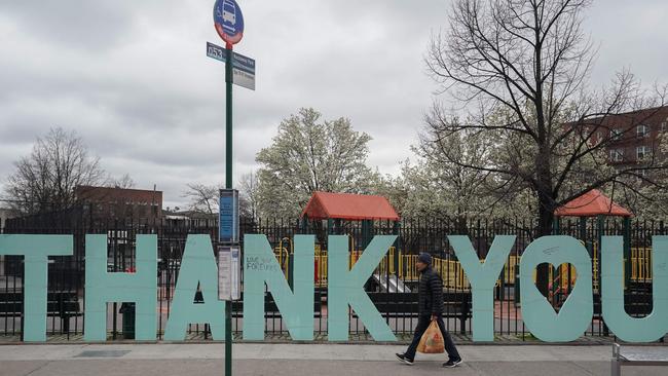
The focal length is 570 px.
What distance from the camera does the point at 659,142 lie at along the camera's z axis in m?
33.7

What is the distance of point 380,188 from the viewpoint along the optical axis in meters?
43.6

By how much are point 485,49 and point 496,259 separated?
5506mm

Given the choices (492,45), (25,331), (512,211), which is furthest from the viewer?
(512,211)

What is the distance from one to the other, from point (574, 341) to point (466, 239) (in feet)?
9.49

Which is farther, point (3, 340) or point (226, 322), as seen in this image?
point (3, 340)

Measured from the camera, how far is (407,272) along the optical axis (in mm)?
21531

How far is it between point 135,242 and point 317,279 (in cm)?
671

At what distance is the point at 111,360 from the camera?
9188 millimetres

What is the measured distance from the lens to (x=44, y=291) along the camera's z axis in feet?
35.5

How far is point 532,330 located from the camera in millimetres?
10719

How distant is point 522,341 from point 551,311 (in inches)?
32.6

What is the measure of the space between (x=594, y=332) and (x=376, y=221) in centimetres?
1343

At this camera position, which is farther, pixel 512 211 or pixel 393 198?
pixel 393 198

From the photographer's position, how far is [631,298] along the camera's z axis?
12.2m

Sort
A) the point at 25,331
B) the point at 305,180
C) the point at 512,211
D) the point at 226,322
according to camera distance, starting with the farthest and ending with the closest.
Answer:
1. the point at 305,180
2. the point at 512,211
3. the point at 25,331
4. the point at 226,322

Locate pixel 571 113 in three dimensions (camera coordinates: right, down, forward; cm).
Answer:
(863, -270, 2083)

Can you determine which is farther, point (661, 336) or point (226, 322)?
point (661, 336)

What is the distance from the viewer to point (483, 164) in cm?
3262

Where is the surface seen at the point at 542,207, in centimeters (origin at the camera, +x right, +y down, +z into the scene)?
(496, 45, 1370)

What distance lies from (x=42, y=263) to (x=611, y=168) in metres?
25.3

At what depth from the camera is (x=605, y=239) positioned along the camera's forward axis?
1100 cm

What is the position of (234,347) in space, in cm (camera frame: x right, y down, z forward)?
(-177, 285, 1025)
